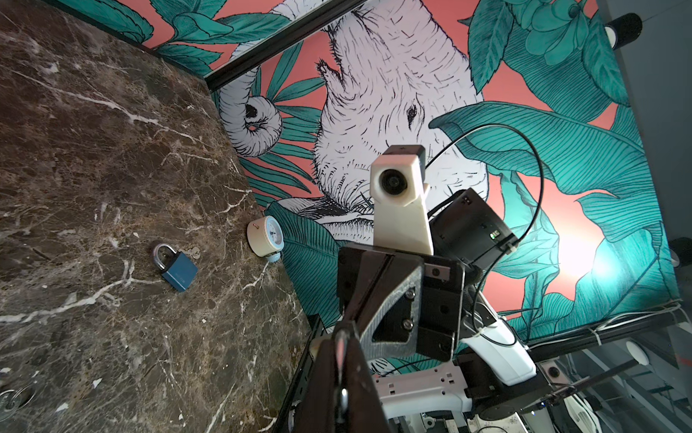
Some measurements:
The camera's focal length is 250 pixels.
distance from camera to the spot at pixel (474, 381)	43.9cm.
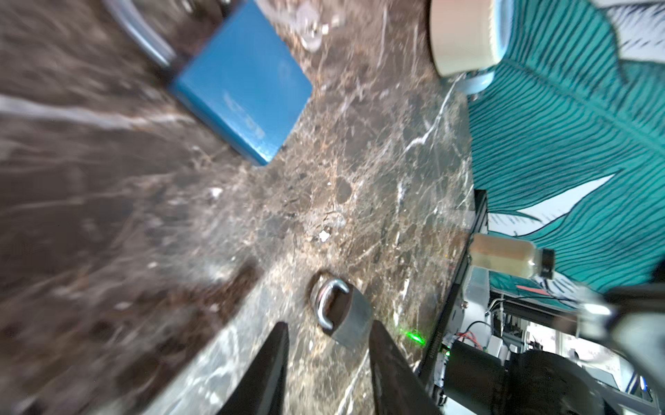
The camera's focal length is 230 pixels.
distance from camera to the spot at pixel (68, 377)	6.8cm.
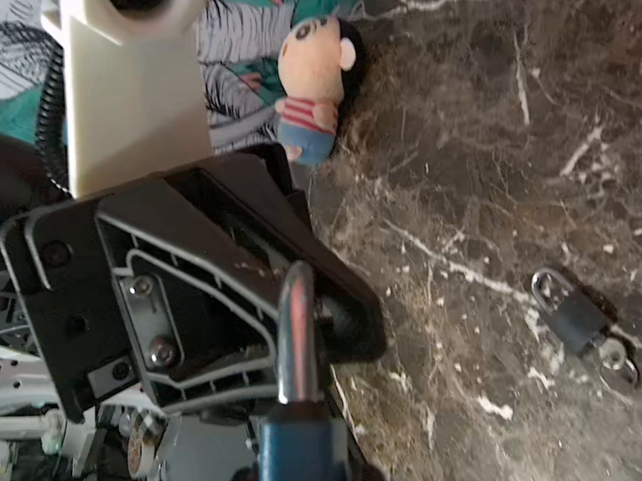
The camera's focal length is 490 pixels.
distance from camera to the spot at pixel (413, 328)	45.9cm.
